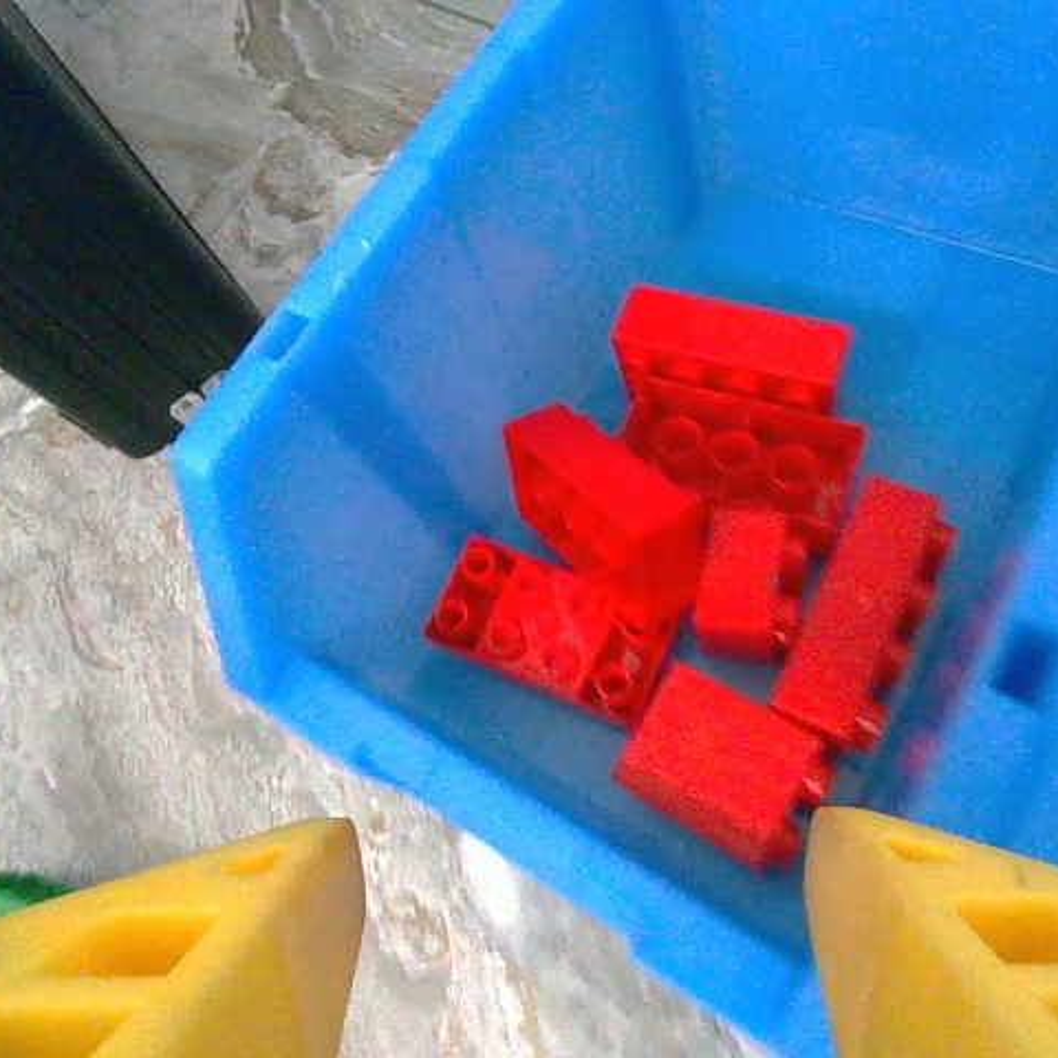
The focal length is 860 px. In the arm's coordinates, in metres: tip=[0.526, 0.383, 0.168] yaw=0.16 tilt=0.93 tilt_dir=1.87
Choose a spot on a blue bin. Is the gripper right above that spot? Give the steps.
Blue bin: at (1021, 192)
Going straight down, the gripper lands at: (668, 904)
Offset right in the picture ≈ 0.112 m
Offset up in the picture ≈ 0.183 m
Picture right, in the arm's axes = (cos(yaw), sin(yaw)) = (cos(0.16), sin(0.16)) = (0.987, 0.159)
Picture up, in the arm's axes = (-sin(yaw), cos(yaw)) = (-0.159, 0.987)
Move = offset right · picture right + offset up · picture up = 0.112 · (0.987, 0.159) + 0.183 · (-0.159, 0.987) = (0.081, 0.198) m
Goal = tip + move = (0.526, 0.383) + (0.081, 0.198) = (0.607, 0.581) m
Distance to move = √(0.081² + 0.198²) = 0.214 m
Lined up (within 0.02 m)? 0.214 ≥ 0.02, so no
